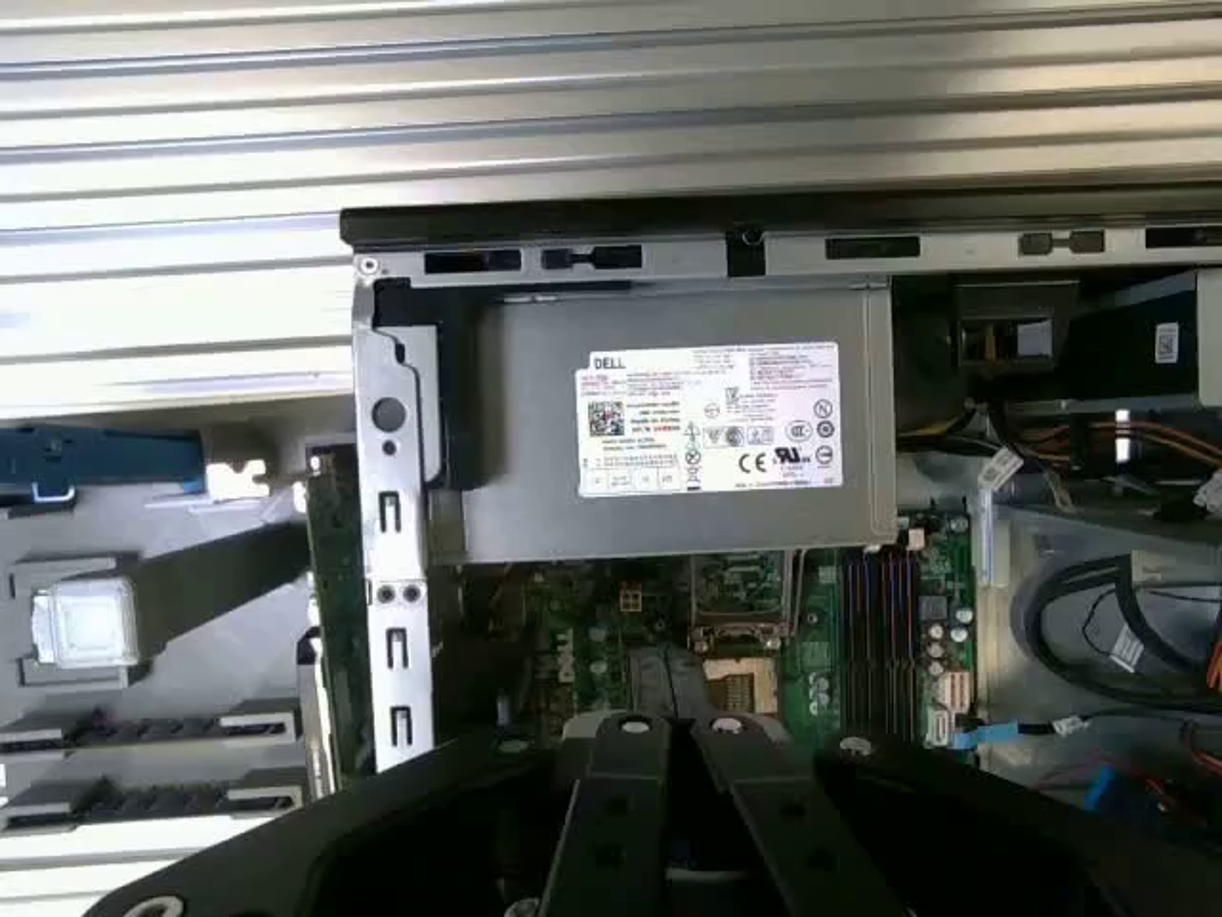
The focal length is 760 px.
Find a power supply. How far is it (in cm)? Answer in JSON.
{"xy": [526, 440], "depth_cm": 22.2}
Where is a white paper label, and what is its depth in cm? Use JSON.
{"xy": [707, 419], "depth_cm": 22.3}
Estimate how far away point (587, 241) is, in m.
0.210
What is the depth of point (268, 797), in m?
0.359
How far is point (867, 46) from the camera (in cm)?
36.8
